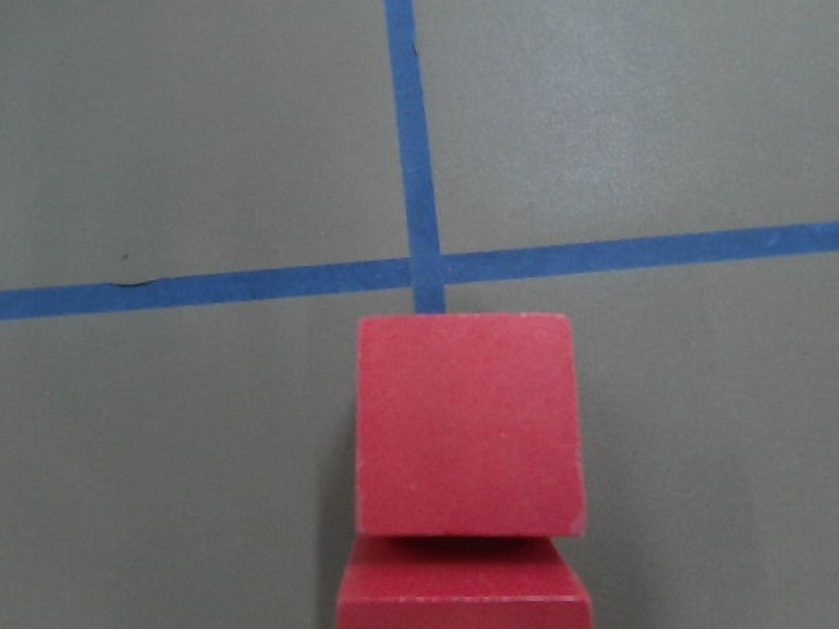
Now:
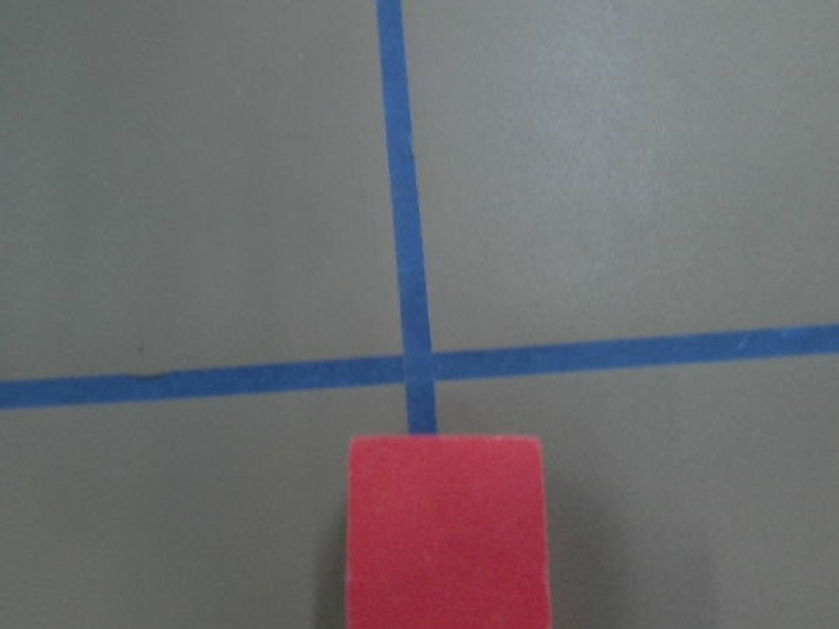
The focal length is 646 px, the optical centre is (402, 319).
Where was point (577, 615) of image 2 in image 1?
[604, 523]
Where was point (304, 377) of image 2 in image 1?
[303, 282]
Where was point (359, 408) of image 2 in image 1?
[363, 313]
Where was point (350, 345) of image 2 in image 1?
[353, 248]
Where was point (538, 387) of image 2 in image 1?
[555, 287]
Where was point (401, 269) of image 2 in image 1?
[406, 170]
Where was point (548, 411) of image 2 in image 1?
[566, 312]
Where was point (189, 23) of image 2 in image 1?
out of view
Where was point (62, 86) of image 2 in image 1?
out of view
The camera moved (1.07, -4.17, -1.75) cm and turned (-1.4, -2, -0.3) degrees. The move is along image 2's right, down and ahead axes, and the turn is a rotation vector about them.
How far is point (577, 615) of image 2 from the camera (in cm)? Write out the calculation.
Match in image 1: (604, 523)
Lens distortion: small
Corrected for the turn = (604, 523) rotated by (1.4, 2, 0.3) degrees = (626, 509)
Disparity in y = 509 - 615 = -106 px
Pixels from centre = 509 - 319 = 190 px
Depth = (focal length * move down - pixels from centre * move ahead) / disparity = (646 * (-4.17) - 190 * (-1.75)) / (-106) = (-2693.82 - (-332.5)) / (-106) = -2361.32 / (-106) = 22.3 cm
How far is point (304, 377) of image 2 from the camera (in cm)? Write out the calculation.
Match in image 1: (303, 282)
Lens distortion: small
Corrected for the turn = (303, 282) rotated by (1.4, 2, 0.3) degrees = (326, 266)
Disparity in y = 266 - 377 = -111 px
Pixels from centre = 266 - 319 = -53 px
Depth = (focal length * move down - pixels from centre * move ahead) / disparity = (646 * (-4.17) - (-53) * (-1.75)) / (-111) = (-2693.82 - 92.75) / (-111) = -2786.57 / (-111) = 25.1 cm
